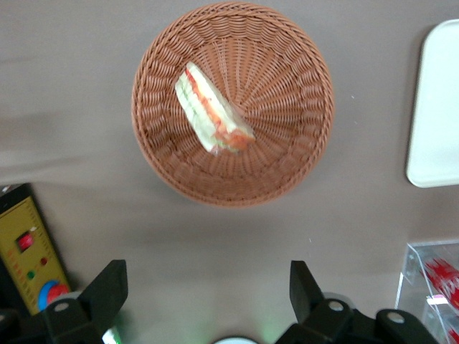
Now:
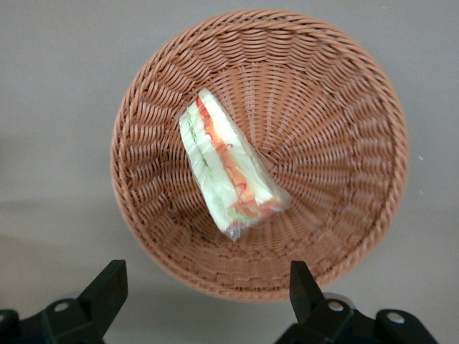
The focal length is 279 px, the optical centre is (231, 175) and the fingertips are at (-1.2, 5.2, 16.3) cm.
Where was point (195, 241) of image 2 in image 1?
[196, 172]
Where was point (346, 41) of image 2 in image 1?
[281, 19]
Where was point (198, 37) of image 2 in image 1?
[181, 26]
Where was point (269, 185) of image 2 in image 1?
[238, 122]
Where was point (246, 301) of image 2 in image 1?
[234, 208]
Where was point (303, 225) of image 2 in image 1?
[271, 153]
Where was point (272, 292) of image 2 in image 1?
[252, 200]
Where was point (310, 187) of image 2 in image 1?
[273, 125]
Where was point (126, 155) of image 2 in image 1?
[142, 114]
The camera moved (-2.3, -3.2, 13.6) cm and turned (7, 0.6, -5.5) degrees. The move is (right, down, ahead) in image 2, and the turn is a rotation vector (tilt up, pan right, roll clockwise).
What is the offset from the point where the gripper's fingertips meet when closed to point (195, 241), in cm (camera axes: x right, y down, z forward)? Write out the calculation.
In image 1: (196, 172)
Lens distortion: small
With the camera's turn undone = (196, 172) rotated by (-7, -0.6, 5.5) degrees = (192, 203)
Disparity in y = 203 - 241 = -38 px
Pixels from centre = 203 - 175 = 28 px
Depth = (focal length * move down - pixels from centre * move ahead) / disparity = (279 * (-3.2) - 28 * 13.6) / (-38) = (-892.8 - 380.8) / (-38) = -1273.6 / (-38) = 33.5 cm
Right of the camera = (x - centre x) * depth / focal length = (195 - 231) * 33.5 / 279 = -4.3 cm
Down from the camera = (y - centre y) * depth / focal length = (241 - 175) * 33.5 / 279 = 7.9 cm
Offset = (right, down, depth) - fingertips = (-4.3, 7.9, 33.5) - (-1.2, 5.2, 16.3) = (-3.1, 2.7, 17.2) cm
Would closing now pinch that exact spot? no
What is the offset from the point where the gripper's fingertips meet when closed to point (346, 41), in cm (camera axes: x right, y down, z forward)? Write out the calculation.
In image 1: (281, 19)
Lens distortion: small
With the camera's turn undone = (281, 19) rotated by (-7, -0.6, 5.5) degrees = (288, 66)
Disparity in x = 288 - 346 = -58 px
Pixels from centre = 288 - 231 = 57 px
Depth = (focal length * move right - pixels from centre * move ahead) / disparity = (279 * (-2.3) - 57 * 13.6) / (-58) = (-641.7 - 775.2) / (-58) = -1416.9 / (-58) = 24.4 cm
Right of the camera ~ 10.2 cm
Down from the camera ~ -11.9 cm
Offset = (right, down, depth) - fingertips = (10.2, -11.9, 24.4) - (-1.2, 5.2, 16.3) = (11.4, -17.1, 8.1) cm
Would closing now pinch that exact spot? no
